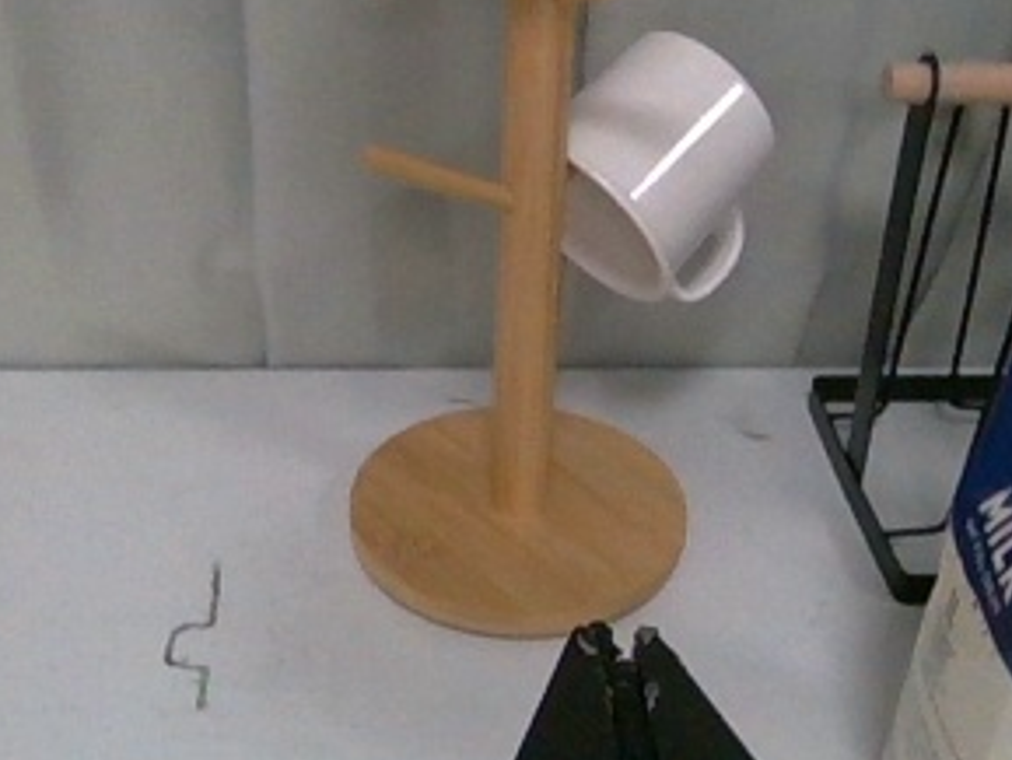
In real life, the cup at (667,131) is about 91 mm long.
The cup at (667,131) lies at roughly 463 mm from the camera.
